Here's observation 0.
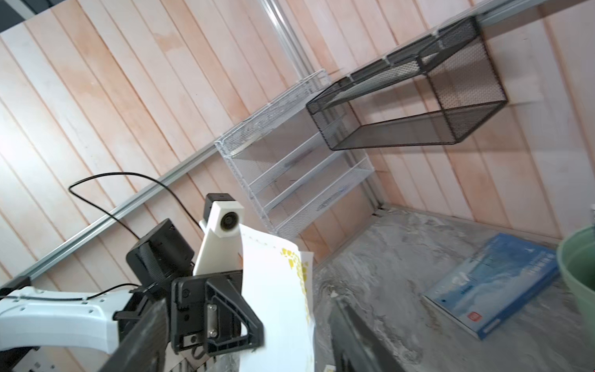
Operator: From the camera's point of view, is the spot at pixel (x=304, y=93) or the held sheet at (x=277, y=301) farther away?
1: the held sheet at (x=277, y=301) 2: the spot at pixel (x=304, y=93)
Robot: 2
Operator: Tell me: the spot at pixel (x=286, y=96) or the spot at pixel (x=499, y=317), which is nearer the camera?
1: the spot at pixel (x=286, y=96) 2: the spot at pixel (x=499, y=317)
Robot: 2
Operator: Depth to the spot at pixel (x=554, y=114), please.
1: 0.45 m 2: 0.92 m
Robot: 1
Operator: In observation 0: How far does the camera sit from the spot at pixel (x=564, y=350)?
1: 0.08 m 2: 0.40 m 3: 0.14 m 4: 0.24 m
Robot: 2
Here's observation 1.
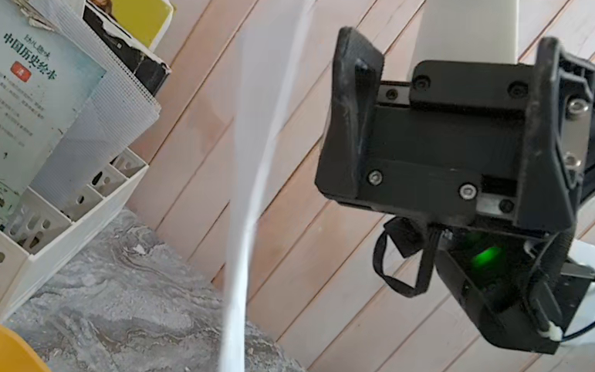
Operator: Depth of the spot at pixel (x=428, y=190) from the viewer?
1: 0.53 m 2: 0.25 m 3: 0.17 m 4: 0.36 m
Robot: 2
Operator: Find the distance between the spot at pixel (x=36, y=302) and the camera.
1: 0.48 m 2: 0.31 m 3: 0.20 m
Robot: 1
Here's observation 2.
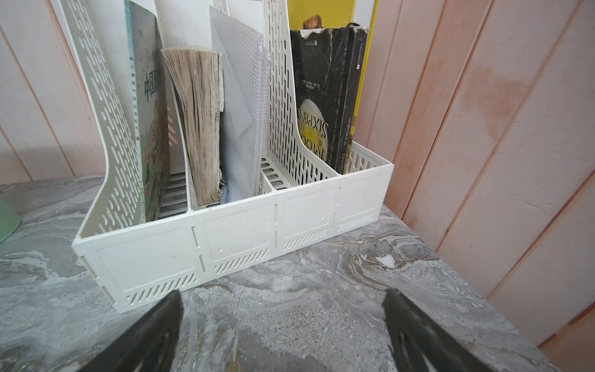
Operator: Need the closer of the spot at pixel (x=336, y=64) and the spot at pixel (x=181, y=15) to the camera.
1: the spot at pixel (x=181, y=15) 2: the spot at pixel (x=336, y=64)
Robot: 2
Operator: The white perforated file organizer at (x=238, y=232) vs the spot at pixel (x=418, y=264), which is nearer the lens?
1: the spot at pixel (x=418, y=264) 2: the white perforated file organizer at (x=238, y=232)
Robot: 2
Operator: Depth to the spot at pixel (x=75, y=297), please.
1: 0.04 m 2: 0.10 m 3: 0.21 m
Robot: 3
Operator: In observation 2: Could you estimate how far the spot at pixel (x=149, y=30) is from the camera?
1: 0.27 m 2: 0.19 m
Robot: 2
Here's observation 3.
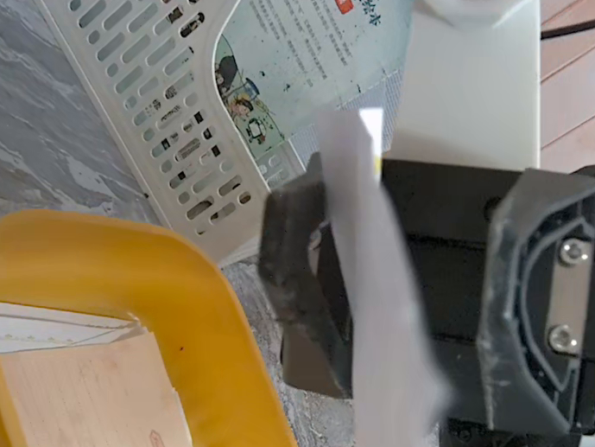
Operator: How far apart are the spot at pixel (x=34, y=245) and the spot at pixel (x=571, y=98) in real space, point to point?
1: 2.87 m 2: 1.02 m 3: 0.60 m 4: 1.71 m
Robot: 3
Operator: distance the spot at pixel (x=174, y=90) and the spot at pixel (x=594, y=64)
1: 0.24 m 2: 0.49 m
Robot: 2
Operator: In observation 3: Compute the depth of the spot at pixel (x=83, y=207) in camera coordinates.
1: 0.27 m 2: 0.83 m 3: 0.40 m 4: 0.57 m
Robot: 3
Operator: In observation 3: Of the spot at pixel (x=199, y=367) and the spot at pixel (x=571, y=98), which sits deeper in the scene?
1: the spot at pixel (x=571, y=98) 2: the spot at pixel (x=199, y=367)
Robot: 1
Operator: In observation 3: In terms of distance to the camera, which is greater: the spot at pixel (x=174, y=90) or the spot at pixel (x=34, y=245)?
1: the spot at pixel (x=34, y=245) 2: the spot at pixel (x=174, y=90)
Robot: 2
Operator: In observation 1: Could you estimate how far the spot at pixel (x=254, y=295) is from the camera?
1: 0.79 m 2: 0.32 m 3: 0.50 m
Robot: 1
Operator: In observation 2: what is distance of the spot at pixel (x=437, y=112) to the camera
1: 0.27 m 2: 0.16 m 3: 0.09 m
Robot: 1
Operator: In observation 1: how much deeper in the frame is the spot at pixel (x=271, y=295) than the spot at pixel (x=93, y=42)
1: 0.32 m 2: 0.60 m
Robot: 1
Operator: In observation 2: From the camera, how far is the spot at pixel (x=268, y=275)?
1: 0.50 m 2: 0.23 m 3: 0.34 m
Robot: 2
